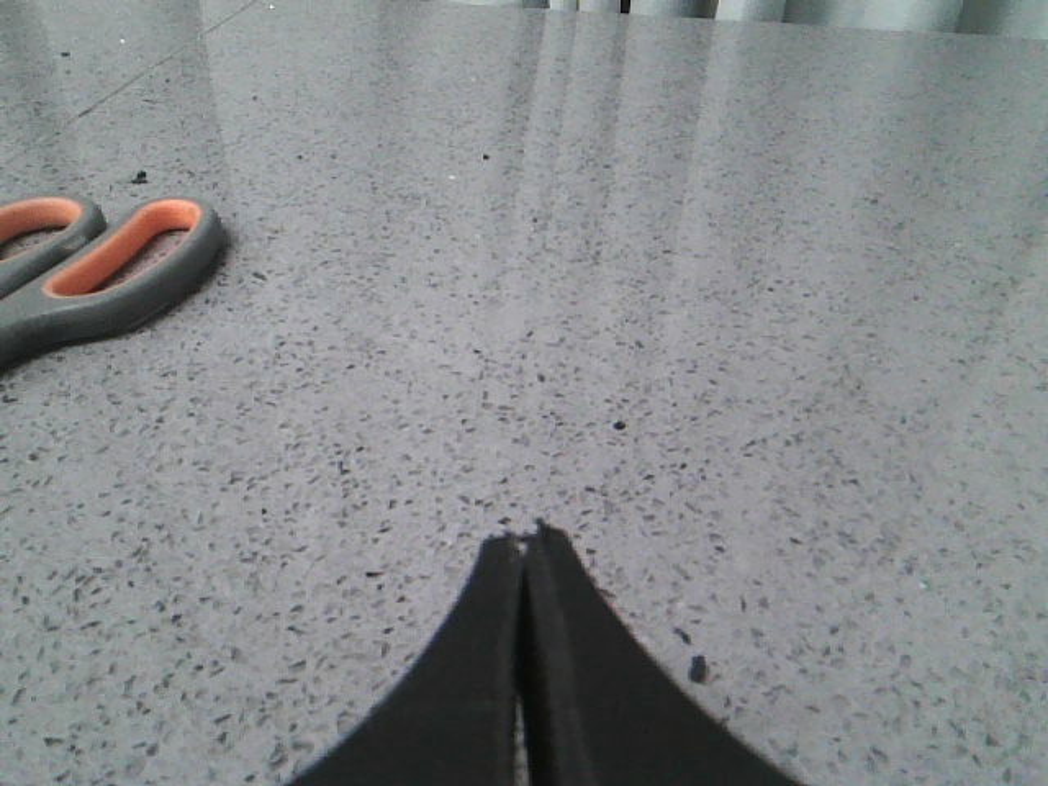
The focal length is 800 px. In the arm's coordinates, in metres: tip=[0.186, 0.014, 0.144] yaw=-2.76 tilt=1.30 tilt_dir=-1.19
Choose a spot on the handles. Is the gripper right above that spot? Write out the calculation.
Handles: pixel (97, 279)
Going straight down, the gripper lands at: (537, 737)
Offset right in the picture ≈ -0.131 m
Offset up in the picture ≈ 0.142 m
Picture right, in the arm's axes = (cos(yaw), sin(yaw)) = (cos(-2.76), sin(-2.76)) = (-0.928, -0.372)
Picture up, in the arm's axes = (-sin(yaw), cos(yaw)) = (0.372, -0.928)
Move = offset right * picture right + offset up * picture up = -0.131 * (-0.928, -0.372) + 0.142 * (0.372, -0.928) = (0.174, -0.083) m
Target = tip + move = (0.186, 0.014) + (0.174, -0.083) = (0.360, -0.069) m
Distance to move = sqrt(0.174^2 + (-0.083)^2) = 0.193 m
Lined up (within 0.02 m)? 0.193 >= 0.02, so no
